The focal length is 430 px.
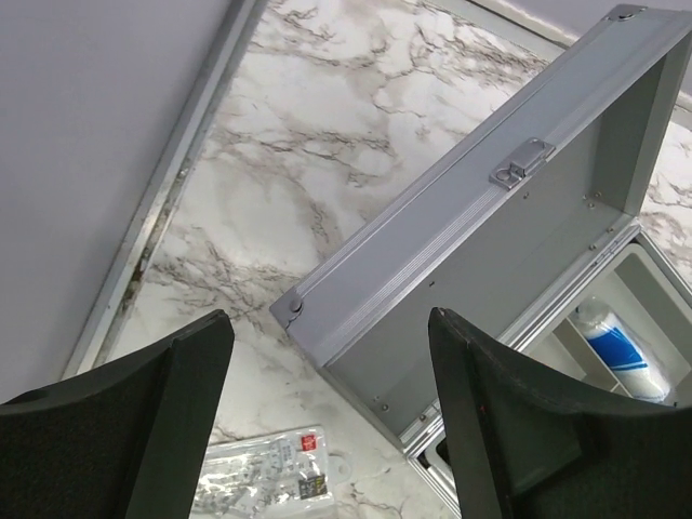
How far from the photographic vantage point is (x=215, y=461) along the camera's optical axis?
0.37 metres

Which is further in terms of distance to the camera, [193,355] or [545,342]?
[545,342]

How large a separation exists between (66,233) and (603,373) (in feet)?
1.35

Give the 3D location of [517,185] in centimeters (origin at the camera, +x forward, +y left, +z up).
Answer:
(18.1, -7.2, 3.4)

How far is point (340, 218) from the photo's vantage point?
410 mm

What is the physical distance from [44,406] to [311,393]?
1.124 feet

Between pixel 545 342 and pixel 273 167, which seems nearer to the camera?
pixel 545 342

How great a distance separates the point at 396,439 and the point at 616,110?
249 mm

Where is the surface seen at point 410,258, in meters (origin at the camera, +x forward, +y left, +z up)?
(0.177, -0.025, 0.003)

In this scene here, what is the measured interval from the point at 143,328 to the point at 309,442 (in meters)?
0.18

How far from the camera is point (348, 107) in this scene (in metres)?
0.42

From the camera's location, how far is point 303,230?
0.40 m

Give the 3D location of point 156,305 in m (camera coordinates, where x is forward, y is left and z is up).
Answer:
(0.379, 0.174, -0.036)

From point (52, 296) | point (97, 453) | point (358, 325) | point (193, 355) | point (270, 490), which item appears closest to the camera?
point (97, 453)

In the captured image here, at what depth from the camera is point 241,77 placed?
1.331ft

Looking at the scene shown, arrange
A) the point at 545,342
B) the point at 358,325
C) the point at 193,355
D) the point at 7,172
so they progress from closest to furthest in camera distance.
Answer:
the point at 193,355 < the point at 358,325 < the point at 7,172 < the point at 545,342

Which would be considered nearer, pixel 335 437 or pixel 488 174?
pixel 488 174

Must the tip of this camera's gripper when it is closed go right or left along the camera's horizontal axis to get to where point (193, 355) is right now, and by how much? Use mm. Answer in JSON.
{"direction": "left", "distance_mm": 34}

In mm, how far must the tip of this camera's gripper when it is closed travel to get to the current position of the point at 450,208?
76

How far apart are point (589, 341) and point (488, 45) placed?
0.32 m

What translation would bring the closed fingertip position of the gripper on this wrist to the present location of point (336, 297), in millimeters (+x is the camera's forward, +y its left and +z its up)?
(29, -2, 5)

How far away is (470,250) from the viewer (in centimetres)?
26.4

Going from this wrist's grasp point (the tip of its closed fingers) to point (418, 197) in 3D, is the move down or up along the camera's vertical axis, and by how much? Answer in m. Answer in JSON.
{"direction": "up", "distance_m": 0.049}

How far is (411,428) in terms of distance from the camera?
0.29 m

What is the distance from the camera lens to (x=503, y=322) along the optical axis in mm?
311

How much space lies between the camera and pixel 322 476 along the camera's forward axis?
0.39 metres

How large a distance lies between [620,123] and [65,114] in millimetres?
336
